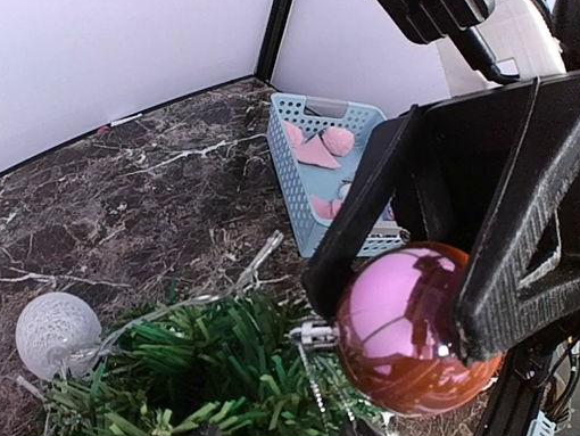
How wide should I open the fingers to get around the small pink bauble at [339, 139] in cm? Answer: 5.7 centimeters
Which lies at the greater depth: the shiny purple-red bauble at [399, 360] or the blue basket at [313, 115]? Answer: the blue basket
